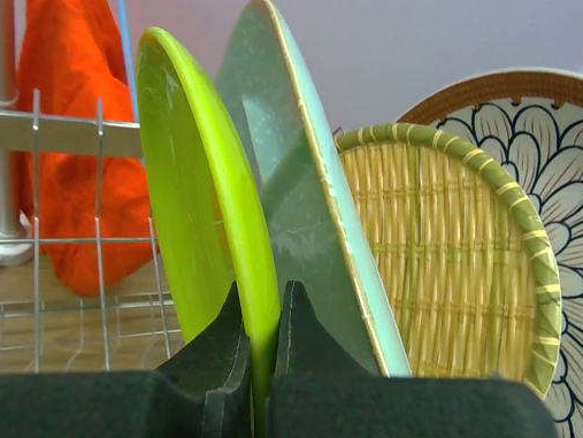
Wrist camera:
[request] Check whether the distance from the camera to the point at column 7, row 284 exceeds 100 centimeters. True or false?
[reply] False.
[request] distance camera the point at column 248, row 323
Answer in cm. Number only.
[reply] 9.7
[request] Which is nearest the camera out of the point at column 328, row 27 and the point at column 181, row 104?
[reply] point at column 181, row 104
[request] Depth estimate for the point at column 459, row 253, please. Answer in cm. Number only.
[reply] 20.1
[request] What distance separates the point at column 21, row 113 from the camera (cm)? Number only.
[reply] 23.0
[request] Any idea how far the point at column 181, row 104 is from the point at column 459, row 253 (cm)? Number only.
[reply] 13.5
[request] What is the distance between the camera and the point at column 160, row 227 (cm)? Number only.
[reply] 22.0
